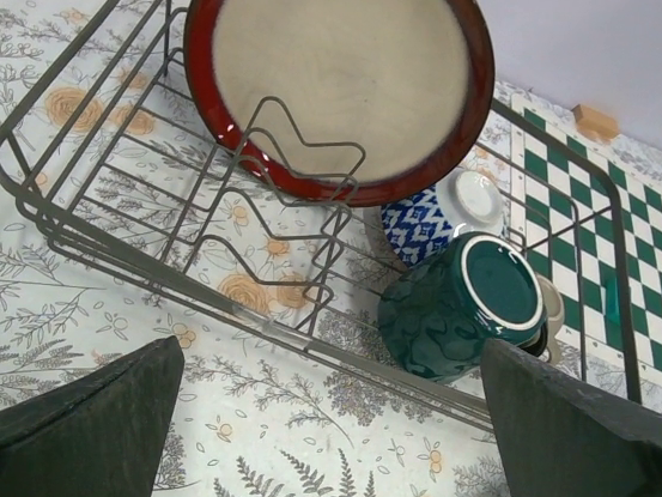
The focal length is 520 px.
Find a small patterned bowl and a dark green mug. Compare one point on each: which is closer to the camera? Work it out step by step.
Small patterned bowl: pixel (457, 207), depth ≈ 40.1 cm
Dark green mug: pixel (461, 301), depth ≈ 31.9 cm
Comparison: 31.9 < 40.1
Closer: dark green mug
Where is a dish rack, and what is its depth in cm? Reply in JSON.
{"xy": [338, 267], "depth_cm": 41.8}
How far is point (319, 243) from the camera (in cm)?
42.1
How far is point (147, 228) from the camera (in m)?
0.357
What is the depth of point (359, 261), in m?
0.431
